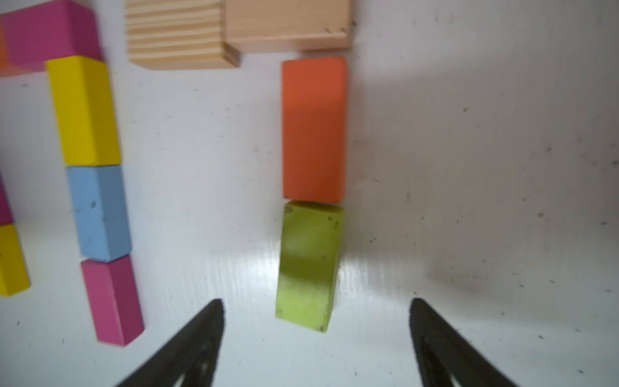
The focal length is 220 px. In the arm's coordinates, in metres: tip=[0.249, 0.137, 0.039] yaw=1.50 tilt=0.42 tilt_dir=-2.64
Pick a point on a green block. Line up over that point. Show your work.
Green block: at (308, 265)
Spot straight below the gripper: (324, 289)
Offset right in the image ≈ -0.009 m
Offset up in the image ≈ 0.011 m
Image right, in the arm's axes = (cos(yaw), sin(yaw)) = (cos(1.50), sin(1.50)) = (0.071, 0.997)
Image up, in the arm's axes = (-sin(yaw), cos(yaw)) = (-0.997, 0.071)
Move = offset right * image right + offset up * image up = -0.009 * (0.071, 0.997) + 0.011 * (-0.997, 0.071) = (-0.012, -0.008) m
Target = tip + move = (0.249, 0.137) + (-0.012, -0.008) = (0.237, 0.129) m
Distance to move = sqrt((-0.012)^2 + (-0.008)^2) = 0.014 m
Lined up before the move (within 0.02 m)? 0.014 < 0.02, so yes
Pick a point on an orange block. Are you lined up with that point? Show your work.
Orange block: at (313, 129)
Spot straight below the gripper: (324, 289)
Offset right in the image ≈ -0.005 m
Offset up in the image ≈ 0.076 m
Image right, in the arm's axes = (cos(yaw), sin(yaw)) = (cos(1.50), sin(1.50)) = (0.071, 0.997)
Image up, in the arm's axes = (-sin(yaw), cos(yaw)) = (-0.997, 0.071)
Move = offset right * image right + offset up * image up = -0.005 * (0.071, 0.997) + 0.076 * (-0.997, 0.071) = (-0.076, 0.000) m
Target = tip + move = (0.249, 0.137) + (-0.076, 0.000) = (0.173, 0.137) m
Distance to move = sqrt((-0.076)^2 + 0.000^2) = 0.076 m
Lined up (within 0.02 m)? 0.076 >= 0.02, so no
